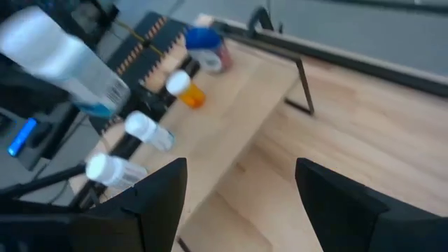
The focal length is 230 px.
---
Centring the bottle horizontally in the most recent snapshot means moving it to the right.
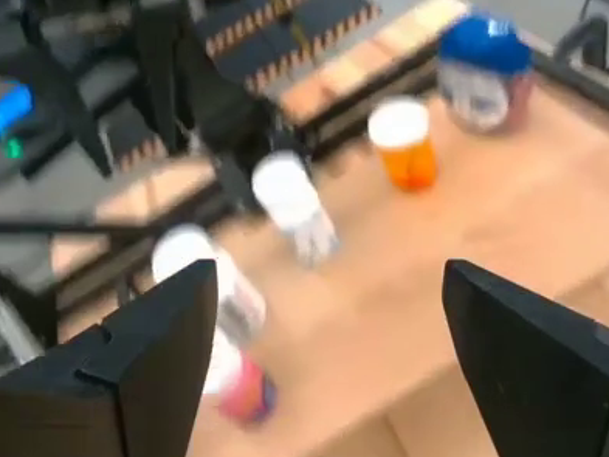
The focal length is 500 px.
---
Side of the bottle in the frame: right.
